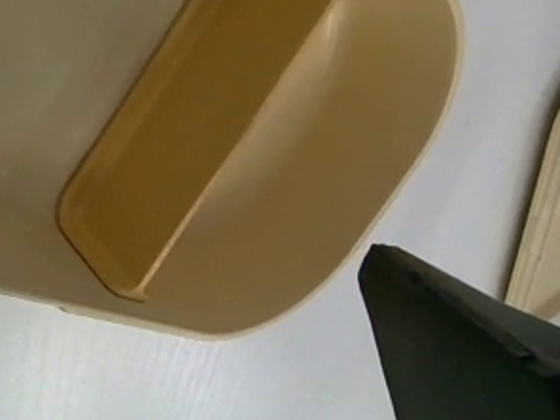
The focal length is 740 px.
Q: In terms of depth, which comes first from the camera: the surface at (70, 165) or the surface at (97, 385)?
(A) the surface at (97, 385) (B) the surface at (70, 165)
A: B
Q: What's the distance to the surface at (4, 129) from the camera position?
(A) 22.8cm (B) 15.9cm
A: B
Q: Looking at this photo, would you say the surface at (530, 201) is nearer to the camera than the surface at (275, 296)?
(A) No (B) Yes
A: A
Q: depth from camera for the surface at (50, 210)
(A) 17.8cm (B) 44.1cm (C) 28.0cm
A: A
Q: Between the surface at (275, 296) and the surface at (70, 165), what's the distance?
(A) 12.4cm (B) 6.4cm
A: B
